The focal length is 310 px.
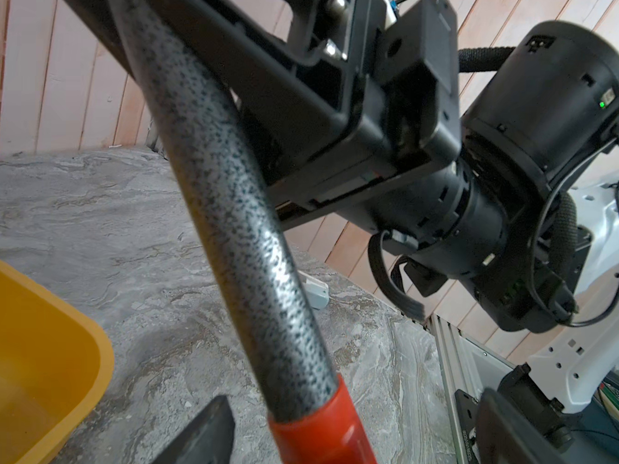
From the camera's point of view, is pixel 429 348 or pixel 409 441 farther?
pixel 429 348

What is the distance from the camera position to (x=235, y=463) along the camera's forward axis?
11.27 inches

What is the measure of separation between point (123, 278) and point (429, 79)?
40.1 centimetres

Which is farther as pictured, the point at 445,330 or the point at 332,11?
the point at 445,330

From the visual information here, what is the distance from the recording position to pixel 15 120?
47.4 centimetres

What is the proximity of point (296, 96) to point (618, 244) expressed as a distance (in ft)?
0.750

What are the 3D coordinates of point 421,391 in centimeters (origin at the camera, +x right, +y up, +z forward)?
(17.4, -23.0, 46.4)

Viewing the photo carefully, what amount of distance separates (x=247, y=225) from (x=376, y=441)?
37.5cm

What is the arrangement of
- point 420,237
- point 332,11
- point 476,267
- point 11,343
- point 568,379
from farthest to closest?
point 568,379, point 11,343, point 476,267, point 420,237, point 332,11

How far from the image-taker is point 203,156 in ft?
0.257

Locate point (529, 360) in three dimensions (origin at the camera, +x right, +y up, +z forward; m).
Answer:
(0.285, -0.157, 0.367)

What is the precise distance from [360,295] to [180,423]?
37.7 cm

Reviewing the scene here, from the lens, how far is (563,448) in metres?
0.340

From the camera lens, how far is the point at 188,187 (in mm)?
81

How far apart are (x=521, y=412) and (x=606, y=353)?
123 millimetres

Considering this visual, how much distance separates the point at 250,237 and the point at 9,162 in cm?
53.6

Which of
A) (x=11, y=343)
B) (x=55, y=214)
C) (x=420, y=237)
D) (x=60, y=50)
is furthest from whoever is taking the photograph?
(x=60, y=50)

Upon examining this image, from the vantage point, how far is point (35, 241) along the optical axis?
38.0 centimetres

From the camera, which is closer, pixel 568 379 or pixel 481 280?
pixel 481 280

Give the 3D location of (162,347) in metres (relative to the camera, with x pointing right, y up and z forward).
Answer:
(-0.145, -0.109, 0.344)

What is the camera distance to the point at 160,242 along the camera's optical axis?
46.7 cm

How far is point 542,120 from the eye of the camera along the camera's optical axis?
130mm

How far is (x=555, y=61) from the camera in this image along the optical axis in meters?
0.128
